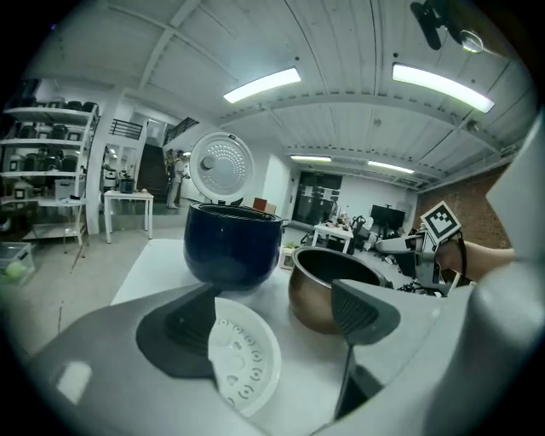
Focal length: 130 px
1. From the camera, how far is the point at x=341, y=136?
2.54 m
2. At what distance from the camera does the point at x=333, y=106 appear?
1.54 m
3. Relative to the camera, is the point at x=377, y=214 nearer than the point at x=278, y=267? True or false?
false
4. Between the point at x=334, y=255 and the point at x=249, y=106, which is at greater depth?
the point at x=249, y=106
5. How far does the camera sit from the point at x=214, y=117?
2.58 m
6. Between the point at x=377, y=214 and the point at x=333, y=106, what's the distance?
4.06 m
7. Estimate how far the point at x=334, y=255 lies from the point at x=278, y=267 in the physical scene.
0.23 m
